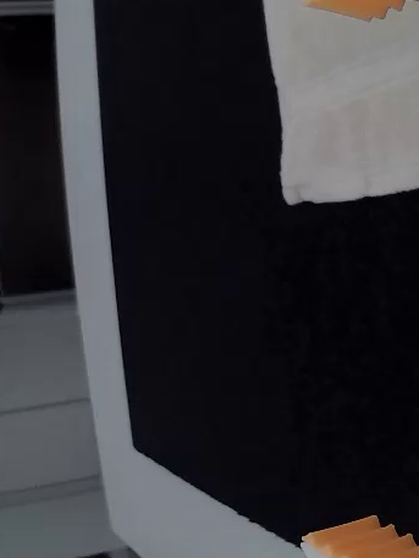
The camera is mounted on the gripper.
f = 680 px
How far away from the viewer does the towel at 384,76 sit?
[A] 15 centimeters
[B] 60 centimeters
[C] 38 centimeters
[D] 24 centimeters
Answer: C
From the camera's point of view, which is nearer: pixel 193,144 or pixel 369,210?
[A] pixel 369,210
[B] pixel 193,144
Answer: A
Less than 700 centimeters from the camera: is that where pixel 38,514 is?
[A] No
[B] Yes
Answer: B
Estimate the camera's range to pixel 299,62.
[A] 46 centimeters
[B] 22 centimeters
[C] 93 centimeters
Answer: A
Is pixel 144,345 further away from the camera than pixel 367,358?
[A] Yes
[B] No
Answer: A
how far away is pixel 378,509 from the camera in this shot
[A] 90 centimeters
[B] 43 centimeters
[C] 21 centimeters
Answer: B
